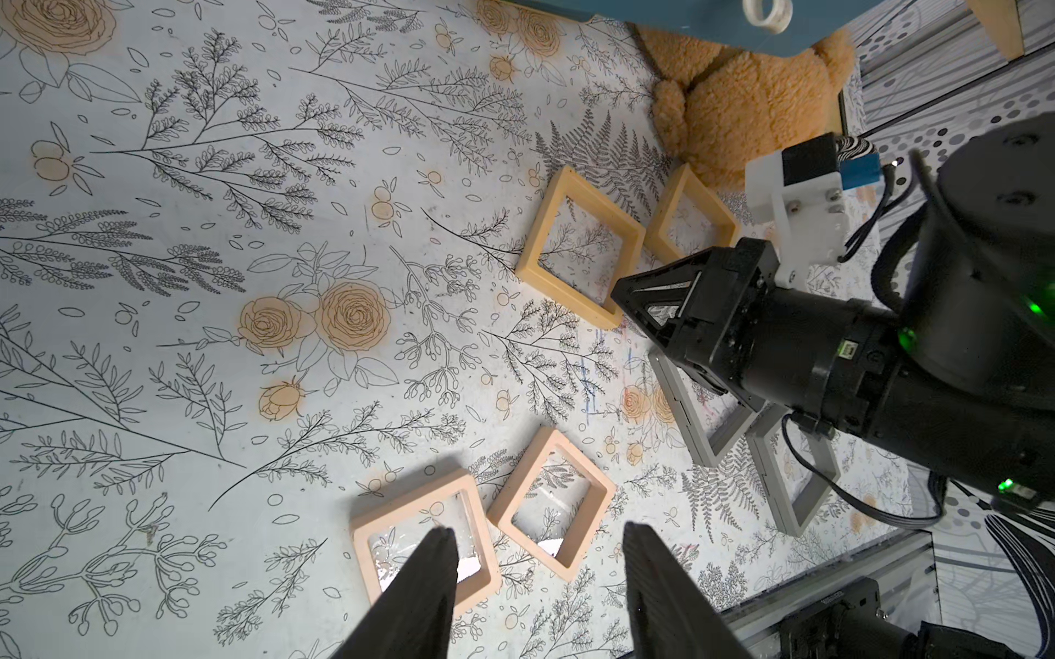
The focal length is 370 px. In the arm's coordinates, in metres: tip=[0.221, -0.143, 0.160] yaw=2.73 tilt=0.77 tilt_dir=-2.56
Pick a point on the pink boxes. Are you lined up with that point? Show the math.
Pink boxes: at (411, 502)
Going straight down, the gripper lands at: (417, 454)
Error right in the picture ≈ -0.006 m
Error up in the picture ≈ -0.022 m
Picture right, in the arm's axes = (cos(yaw), sin(yaw)) = (cos(2.73), sin(2.73)) = (-0.916, 0.400)
Picture up, in the arm's axes = (-sin(yaw), cos(yaw)) = (-0.400, -0.916)
Move = error right × picture right + error up × picture up = -0.006 × (-0.916, 0.400) + (-0.022) × (-0.400, -0.916) = (0.014, 0.018) m
Target = tip + move = (0.221, -0.143) + (0.014, 0.018) = (0.235, -0.125) m
Length of the move = √(0.014² + 0.018²) = 0.023 m
Lined up (within 0.02 m)? 0.023 ≥ 0.02, so no
